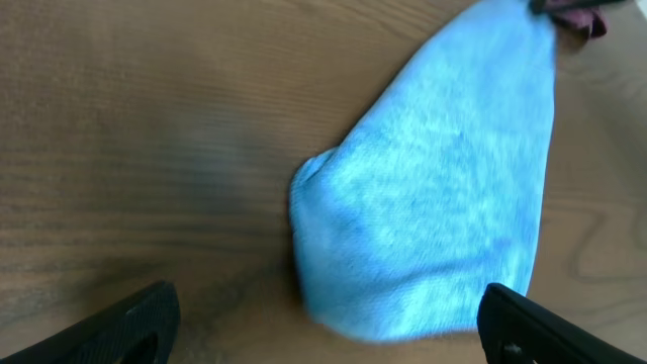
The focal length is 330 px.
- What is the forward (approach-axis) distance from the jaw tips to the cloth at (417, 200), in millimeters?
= 123
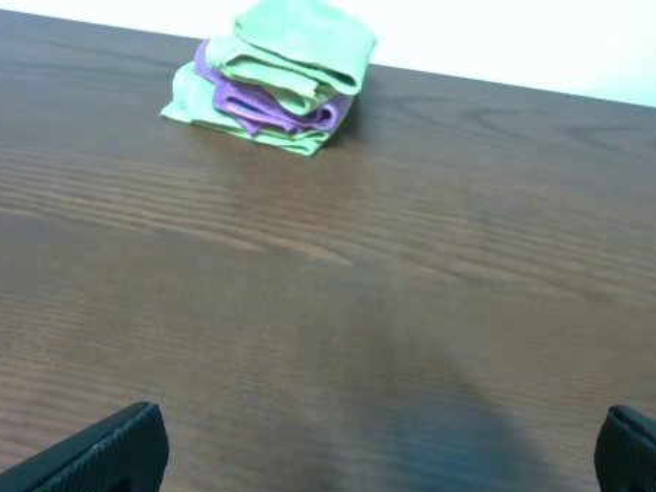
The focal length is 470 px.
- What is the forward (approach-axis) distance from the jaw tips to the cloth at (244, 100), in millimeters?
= 332
